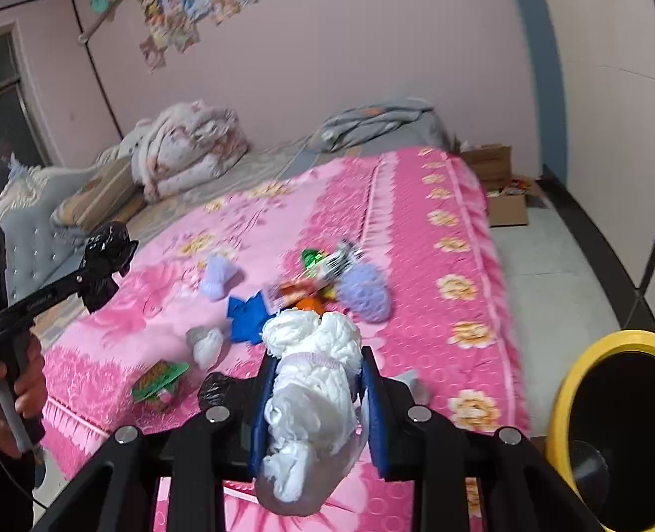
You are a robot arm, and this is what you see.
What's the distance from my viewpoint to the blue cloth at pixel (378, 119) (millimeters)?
1236 millimeters
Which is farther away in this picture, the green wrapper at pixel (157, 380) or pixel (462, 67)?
pixel (462, 67)
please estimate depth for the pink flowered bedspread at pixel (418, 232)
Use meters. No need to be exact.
0.48 meters
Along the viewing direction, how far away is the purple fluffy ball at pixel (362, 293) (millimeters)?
327 millimeters
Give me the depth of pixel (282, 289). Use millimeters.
377 millimeters
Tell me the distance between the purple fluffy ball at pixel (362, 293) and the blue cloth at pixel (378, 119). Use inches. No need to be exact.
45 inches
